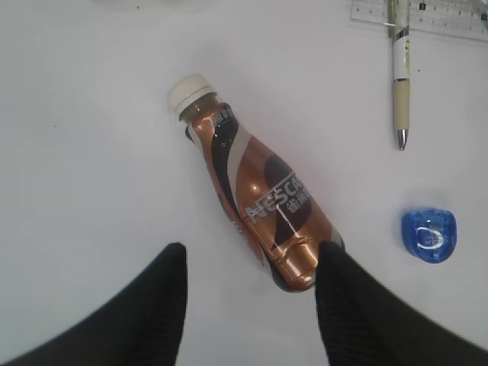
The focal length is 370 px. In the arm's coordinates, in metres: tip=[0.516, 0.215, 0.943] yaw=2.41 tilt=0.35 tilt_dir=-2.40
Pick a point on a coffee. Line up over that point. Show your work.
Coffee: pixel (255, 197)
Going straight down, the gripper lands at: (241, 215)
Error right in the image ≈ 0.008 m
Error up in the image ≈ 0.012 m
Image right, in the arm's axes = (cos(yaw), sin(yaw)) = (cos(2.41), sin(2.41)) = (-0.744, 0.668)
Image up, in the arm's axes = (-sin(yaw), cos(yaw)) = (-0.668, -0.744)
Move = error right * image right + error up * image up = 0.008 * (-0.744, 0.668) + 0.012 * (-0.668, -0.744) = (-0.014, -0.004) m
Target = tip + move = (0.516, 0.215) + (-0.014, -0.004) = (0.502, 0.211) m
Distance to move = sqrt((-0.014)^2 + (-0.004)^2) = 0.015 m
Lined up before moving (within 0.02 m)? 0.015 < 0.02, so yes
